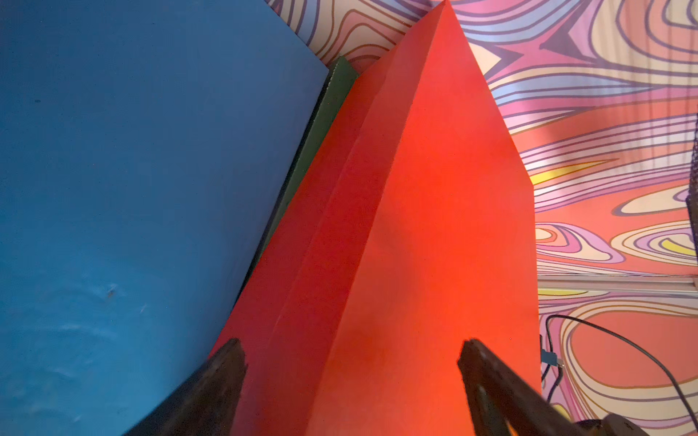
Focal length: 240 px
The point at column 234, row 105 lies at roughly 19.4 centimeters from the camera.
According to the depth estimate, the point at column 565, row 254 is 59.9 centimeters from the camera.
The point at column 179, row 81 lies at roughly 17.0 centimeters from the camera.
